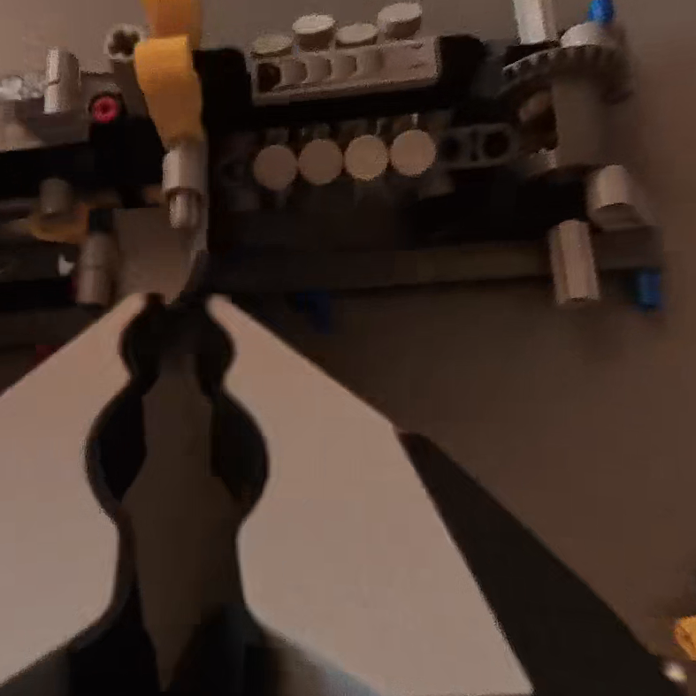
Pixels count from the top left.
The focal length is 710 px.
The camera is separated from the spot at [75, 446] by 8.6 centimeters.
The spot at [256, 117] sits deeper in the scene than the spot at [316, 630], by 6.4 centimeters.
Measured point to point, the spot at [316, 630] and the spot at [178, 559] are 8.6 centimeters apart.
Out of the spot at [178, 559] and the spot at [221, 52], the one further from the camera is the spot at [178, 559].
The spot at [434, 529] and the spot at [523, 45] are 11.3 centimeters apart.
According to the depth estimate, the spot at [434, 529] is 8.5 centimeters from the camera.
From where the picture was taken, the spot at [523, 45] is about 16.0 centimeters away.
